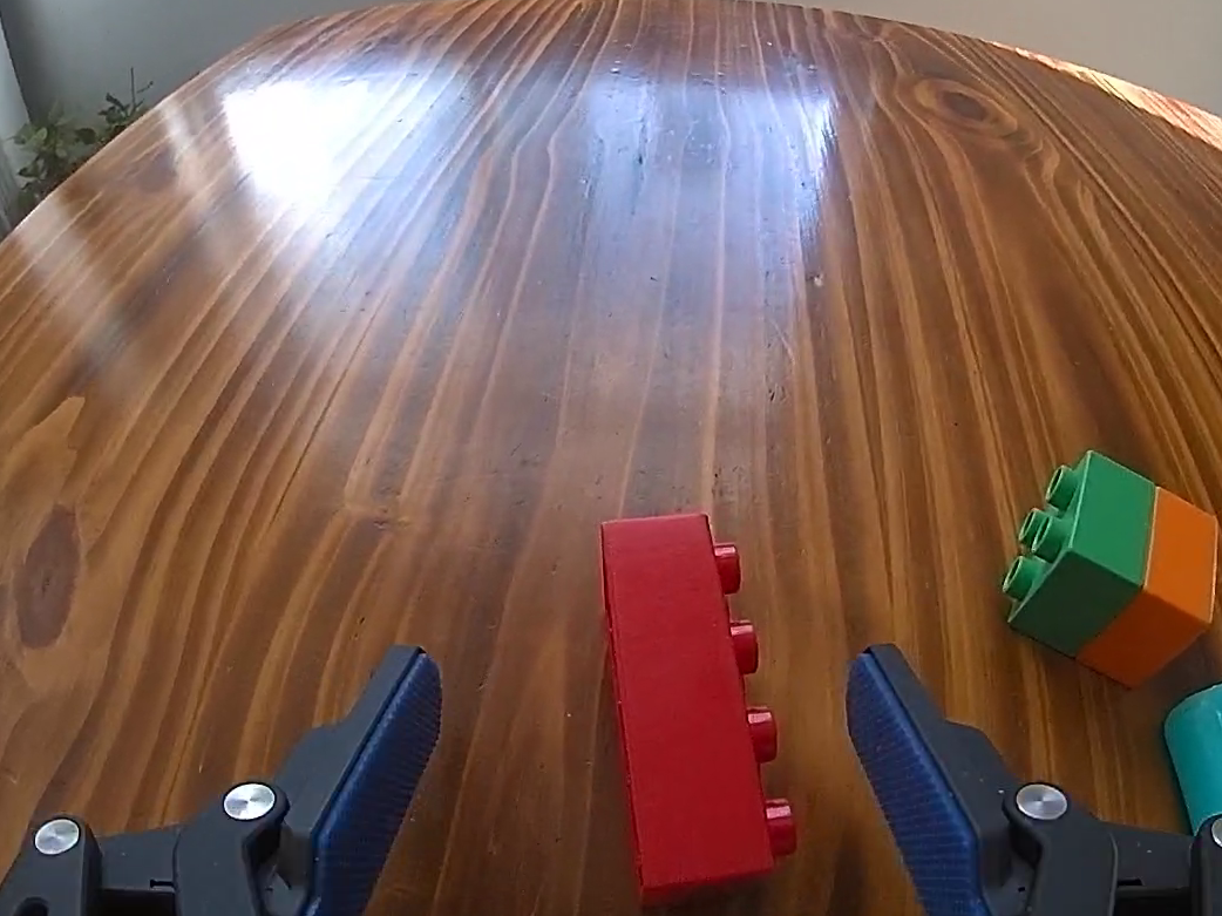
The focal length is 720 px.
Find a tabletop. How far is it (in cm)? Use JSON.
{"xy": [534, 272], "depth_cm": 22.3}
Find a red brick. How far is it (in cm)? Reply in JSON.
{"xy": [694, 706], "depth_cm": 10.9}
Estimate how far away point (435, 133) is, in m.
0.298
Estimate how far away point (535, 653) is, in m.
0.141
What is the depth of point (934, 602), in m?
0.148
